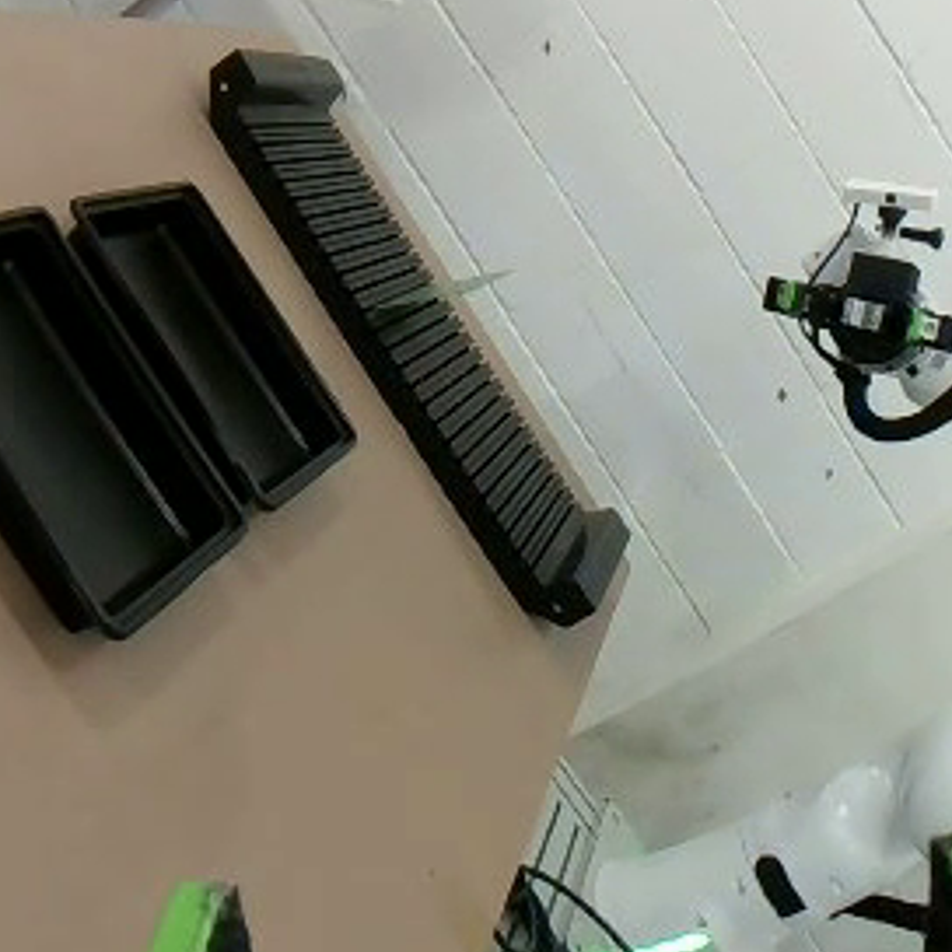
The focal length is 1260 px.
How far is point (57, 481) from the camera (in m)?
0.51
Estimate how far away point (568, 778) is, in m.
1.13
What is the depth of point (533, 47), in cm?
195.1
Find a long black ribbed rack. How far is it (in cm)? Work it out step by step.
Location: (554, 554)
Endpoints: (243, 52), (597, 607)
Size in the image = sqrt((597 - 243)^2 + (607 - 52)^2) = 658 px
Physical size ≈ 47.2 cm
Depth = focal length * physical size / size in the image = 1260 * 47.2 / 658 = 90.4 cm
